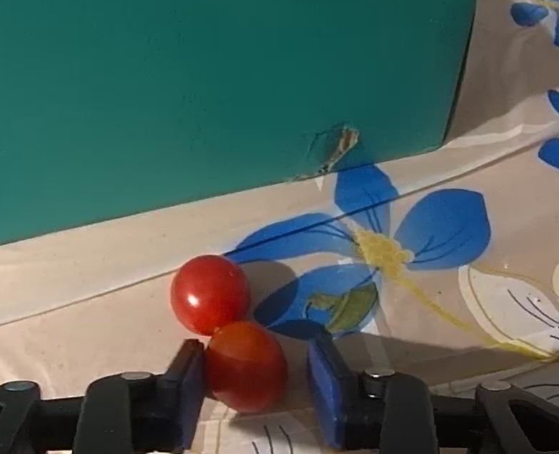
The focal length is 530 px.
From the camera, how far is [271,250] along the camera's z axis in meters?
0.196

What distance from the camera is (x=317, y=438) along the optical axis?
15.2 centimetres

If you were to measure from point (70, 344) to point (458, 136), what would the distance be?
185 mm

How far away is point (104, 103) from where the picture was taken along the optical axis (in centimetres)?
16.1

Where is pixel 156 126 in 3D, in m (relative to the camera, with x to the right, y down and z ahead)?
(-0.042, -0.034, 0.175)

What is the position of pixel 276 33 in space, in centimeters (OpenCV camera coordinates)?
(-0.1, -6.1, 15.9)

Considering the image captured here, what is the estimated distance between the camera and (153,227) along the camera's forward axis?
8.01 inches

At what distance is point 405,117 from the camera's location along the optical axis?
206 millimetres

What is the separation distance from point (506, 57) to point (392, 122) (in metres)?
0.123

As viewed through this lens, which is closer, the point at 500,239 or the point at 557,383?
the point at 557,383

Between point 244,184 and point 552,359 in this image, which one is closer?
point 552,359

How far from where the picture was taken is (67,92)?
0.503 ft

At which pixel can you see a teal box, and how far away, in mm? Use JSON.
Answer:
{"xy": [125, 96], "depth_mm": 161}

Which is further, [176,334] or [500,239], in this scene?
[500,239]

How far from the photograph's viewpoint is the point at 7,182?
0.174 meters

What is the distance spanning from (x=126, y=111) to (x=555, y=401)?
173 mm

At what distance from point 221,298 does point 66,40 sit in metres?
0.091

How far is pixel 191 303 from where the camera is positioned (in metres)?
0.163
